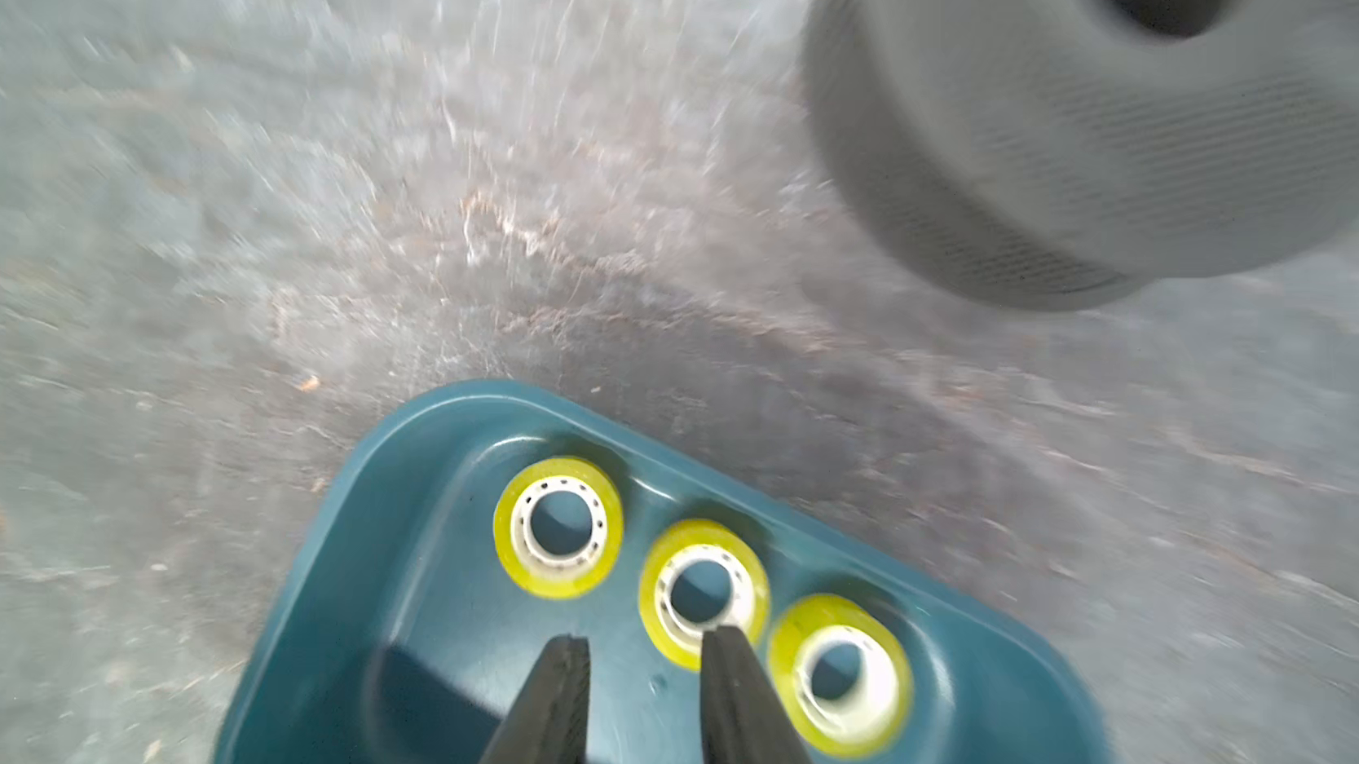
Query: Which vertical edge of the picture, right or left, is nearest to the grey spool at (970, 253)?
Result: Right
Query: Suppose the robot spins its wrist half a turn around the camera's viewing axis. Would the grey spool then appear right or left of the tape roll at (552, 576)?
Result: Left
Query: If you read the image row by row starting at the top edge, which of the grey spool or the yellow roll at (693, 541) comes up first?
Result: The grey spool
